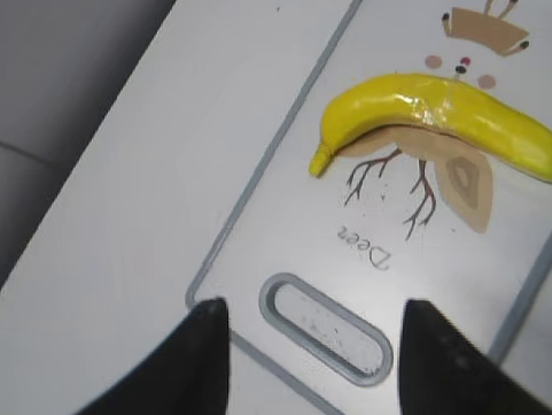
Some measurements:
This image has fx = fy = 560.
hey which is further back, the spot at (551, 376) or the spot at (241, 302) spot at (241, 302)
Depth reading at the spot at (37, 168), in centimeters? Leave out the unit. 56.8
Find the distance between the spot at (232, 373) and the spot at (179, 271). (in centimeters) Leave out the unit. 9.2
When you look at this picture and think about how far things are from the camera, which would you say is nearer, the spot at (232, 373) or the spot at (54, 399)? spot at (232, 373)
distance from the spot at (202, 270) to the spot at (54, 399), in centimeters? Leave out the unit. 17.7
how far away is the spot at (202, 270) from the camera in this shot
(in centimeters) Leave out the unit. 45.2
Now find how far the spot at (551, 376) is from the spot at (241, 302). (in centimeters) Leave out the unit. 21.8
